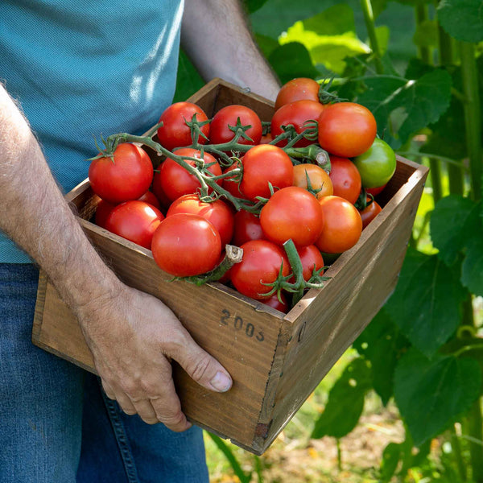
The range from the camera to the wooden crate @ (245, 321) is 1.12 m.
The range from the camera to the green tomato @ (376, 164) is 1.28 m.
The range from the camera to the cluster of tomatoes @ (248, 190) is 1.20 m.
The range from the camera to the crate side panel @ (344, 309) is 1.26 m.
